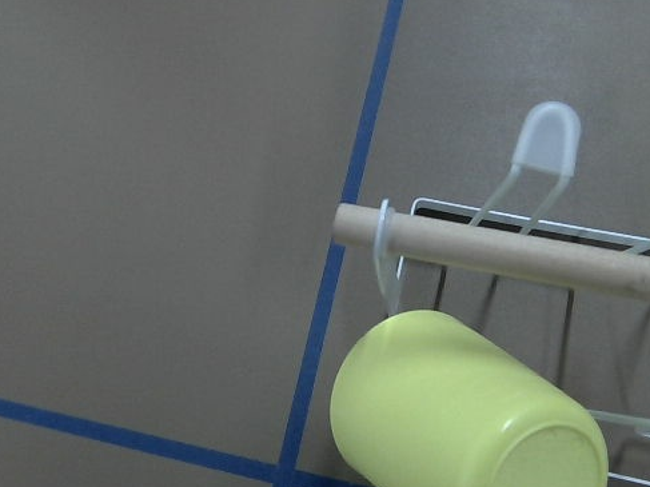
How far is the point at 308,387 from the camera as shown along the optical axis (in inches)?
13.86

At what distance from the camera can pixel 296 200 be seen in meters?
0.383

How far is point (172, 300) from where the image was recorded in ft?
1.239

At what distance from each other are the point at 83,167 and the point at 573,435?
1.122ft

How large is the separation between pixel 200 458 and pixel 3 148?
0.802 ft

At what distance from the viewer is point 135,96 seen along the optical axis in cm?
41.8

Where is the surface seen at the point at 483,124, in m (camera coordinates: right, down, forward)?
(0.098, -0.074, 0.378)

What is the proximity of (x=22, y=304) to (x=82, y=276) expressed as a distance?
0.041 m

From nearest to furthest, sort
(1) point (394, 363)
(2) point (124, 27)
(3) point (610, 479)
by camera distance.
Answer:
(1) point (394, 363) → (3) point (610, 479) → (2) point (124, 27)

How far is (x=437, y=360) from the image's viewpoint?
0.707 ft

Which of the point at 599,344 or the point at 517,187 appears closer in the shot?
the point at 599,344

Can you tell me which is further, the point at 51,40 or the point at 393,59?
the point at 51,40

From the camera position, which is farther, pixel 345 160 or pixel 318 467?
pixel 345 160

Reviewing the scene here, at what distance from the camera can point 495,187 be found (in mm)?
366

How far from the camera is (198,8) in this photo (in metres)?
0.429

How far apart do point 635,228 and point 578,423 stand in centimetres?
20.4

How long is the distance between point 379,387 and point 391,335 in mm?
24

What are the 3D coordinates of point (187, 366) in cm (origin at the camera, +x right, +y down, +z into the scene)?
(-8.0, 7.2, 36.6)

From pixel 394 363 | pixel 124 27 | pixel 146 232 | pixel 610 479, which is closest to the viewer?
pixel 394 363

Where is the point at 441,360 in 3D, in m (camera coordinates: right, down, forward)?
(0.041, 0.041, 0.214)

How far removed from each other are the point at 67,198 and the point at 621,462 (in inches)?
14.29

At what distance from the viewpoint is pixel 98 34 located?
17.16 inches

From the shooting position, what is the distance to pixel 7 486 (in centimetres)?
36.3
